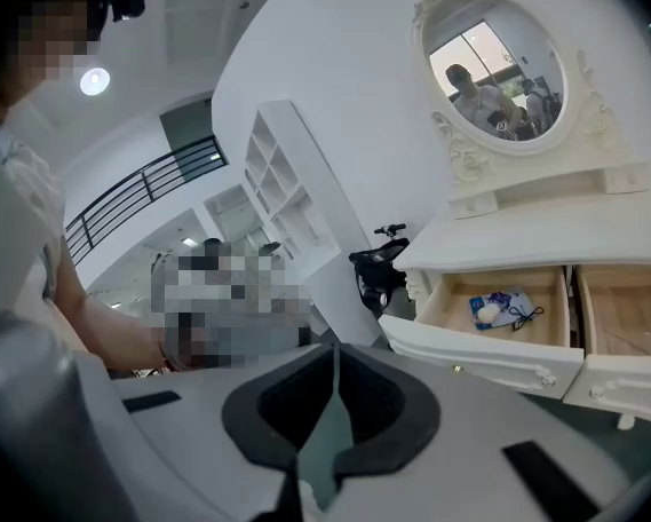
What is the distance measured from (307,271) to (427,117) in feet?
3.472

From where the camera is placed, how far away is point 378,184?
36.21 inches

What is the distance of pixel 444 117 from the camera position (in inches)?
17.44

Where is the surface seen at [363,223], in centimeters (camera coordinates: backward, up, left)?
(-119.9, 26.8, -26.8)

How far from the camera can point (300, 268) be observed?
132.0cm

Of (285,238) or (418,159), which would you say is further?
(285,238)

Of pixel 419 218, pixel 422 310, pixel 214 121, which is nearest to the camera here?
pixel 422 310

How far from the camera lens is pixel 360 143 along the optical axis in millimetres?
840

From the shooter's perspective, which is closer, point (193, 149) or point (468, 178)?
point (468, 178)

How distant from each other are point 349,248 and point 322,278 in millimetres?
286

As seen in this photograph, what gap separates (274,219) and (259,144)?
0.801m

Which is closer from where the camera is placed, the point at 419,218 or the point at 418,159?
the point at 418,159

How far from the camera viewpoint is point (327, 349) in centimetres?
9.9

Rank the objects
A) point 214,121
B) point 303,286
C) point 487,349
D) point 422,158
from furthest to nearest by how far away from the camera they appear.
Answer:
1. point 214,121
2. point 303,286
3. point 422,158
4. point 487,349

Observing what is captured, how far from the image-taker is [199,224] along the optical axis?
2.847 m

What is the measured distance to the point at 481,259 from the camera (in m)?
0.308

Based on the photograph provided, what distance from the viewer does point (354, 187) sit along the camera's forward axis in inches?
42.28

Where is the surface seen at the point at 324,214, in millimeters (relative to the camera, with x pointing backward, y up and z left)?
(-1099, 301, 9)

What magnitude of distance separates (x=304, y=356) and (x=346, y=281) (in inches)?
42.14

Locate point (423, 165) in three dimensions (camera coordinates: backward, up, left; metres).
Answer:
(-0.652, 0.437, -0.439)

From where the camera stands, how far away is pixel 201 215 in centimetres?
273.4

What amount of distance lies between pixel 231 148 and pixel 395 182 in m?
2.838

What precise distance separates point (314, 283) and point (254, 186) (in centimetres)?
131.6
